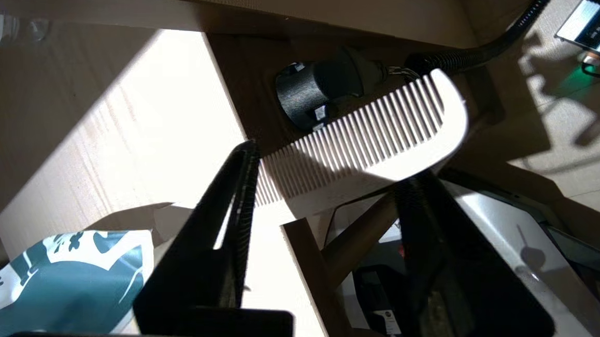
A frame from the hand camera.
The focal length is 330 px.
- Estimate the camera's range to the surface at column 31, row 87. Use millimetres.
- Close to 250 mm.
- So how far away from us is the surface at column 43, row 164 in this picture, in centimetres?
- Close to 27.4 cm.
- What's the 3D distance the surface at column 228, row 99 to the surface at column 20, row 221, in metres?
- About 0.356 m.
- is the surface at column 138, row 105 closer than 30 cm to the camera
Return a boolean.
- True
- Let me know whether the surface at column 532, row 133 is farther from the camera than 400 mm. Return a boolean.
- True
